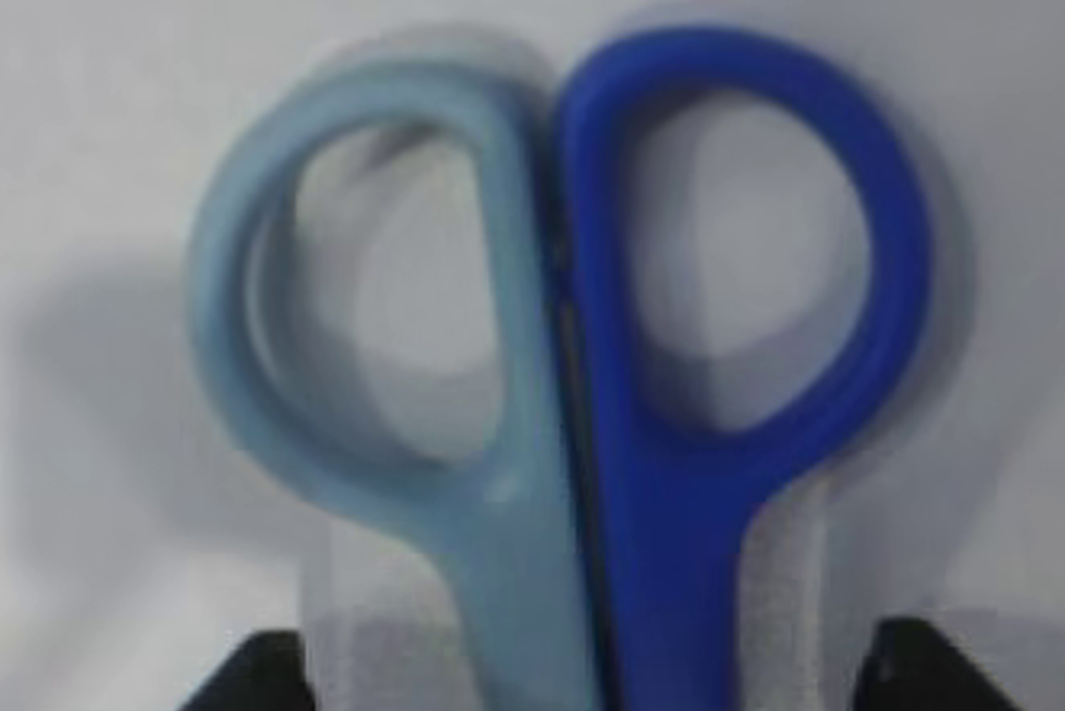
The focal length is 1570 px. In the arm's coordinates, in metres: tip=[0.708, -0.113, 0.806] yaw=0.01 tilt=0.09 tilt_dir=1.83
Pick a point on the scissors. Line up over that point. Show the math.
Scissors: pixel (635, 596)
Spot straight below the gripper: (576, 668)
Gap right in the image ≈ 0.004 m
Gap up in the image ≈ 0.007 m
Image right, in the arm's axes = (cos(yaw), sin(yaw)) = (cos(0.01), sin(0.01)) = (1.000, 0.010)
Image up, in the arm's axes = (-sin(yaw), cos(yaw)) = (-0.010, 1.000)
Move = gap right × image right + gap up × image up = 0.004 × (1.000, 0.010) + 0.007 × (-0.010, 1.000) = (0.004, 0.007) m
Target = tip + move = (0.708, -0.113) + (0.004, 0.007) = (0.712, -0.106) m
Length of the move = √(0.004² + 0.007²) = 0.008 m
Lined up before the move (within 0.02 m)? 0.008 < 0.02, so yes
